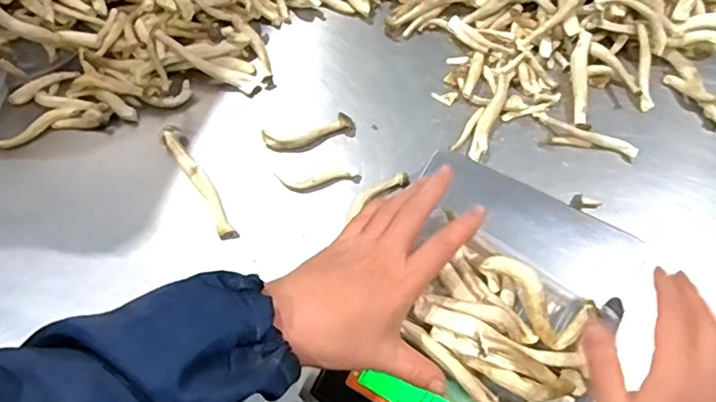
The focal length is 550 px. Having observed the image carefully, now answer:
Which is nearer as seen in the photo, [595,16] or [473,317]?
[473,317]

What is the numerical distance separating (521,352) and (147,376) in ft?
0.764

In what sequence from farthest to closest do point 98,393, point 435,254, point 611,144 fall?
point 611,144, point 435,254, point 98,393

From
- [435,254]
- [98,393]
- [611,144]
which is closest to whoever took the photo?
[98,393]

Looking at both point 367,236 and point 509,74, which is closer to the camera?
point 367,236

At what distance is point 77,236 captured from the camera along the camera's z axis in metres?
0.531

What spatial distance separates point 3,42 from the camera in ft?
1.797

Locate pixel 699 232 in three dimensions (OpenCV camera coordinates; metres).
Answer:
(0.324, 0.030, 0.520)

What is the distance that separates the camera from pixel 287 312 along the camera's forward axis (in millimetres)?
317

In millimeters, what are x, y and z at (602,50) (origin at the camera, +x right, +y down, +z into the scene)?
(255, -157, 571)

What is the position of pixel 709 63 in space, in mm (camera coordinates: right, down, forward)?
(372, -145, 578)

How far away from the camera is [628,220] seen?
0.524 m

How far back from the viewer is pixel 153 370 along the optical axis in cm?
27.8

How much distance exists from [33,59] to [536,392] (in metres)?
0.571

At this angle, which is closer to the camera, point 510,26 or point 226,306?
point 226,306

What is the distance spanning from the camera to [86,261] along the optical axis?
52.4 centimetres

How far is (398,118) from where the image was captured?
56.2 centimetres

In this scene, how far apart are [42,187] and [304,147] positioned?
26.7 centimetres

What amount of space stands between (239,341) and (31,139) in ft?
1.352

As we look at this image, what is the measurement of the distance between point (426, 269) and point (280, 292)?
0.093 meters

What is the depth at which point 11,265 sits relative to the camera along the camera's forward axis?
0.519 m

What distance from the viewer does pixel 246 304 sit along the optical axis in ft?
0.984

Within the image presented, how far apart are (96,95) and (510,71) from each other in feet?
1.401
